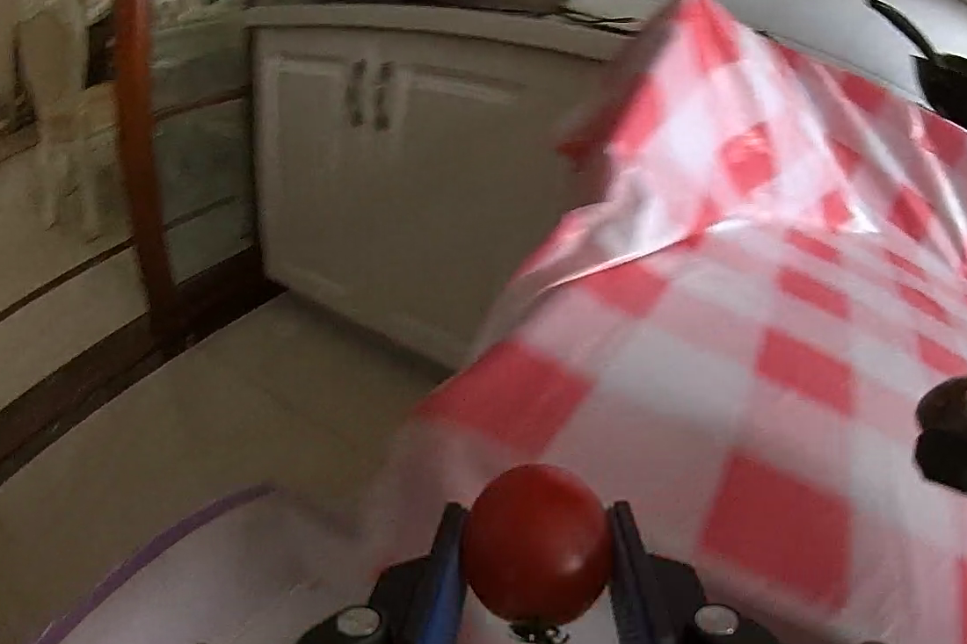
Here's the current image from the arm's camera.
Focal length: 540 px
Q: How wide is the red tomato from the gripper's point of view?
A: 3.0 cm.
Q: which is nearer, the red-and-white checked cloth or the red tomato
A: The red tomato.
